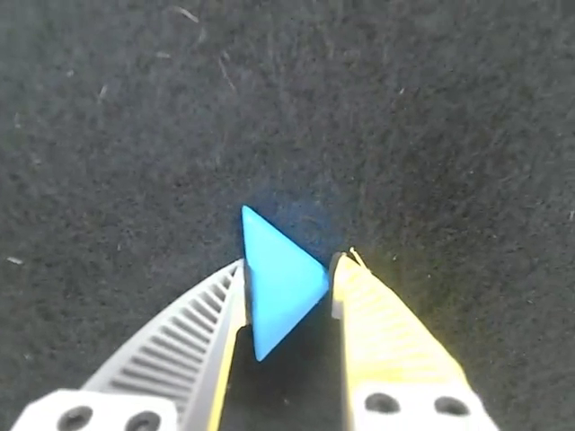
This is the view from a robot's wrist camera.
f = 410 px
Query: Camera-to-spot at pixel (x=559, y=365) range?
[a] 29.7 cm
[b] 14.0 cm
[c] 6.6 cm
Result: [b] 14.0 cm
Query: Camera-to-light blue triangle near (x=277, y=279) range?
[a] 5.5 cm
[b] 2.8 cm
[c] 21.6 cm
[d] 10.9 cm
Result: [d] 10.9 cm
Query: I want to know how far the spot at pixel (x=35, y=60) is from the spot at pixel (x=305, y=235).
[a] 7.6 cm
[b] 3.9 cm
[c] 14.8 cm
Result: [a] 7.6 cm
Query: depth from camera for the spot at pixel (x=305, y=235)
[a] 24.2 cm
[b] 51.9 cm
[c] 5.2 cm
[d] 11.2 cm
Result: [d] 11.2 cm
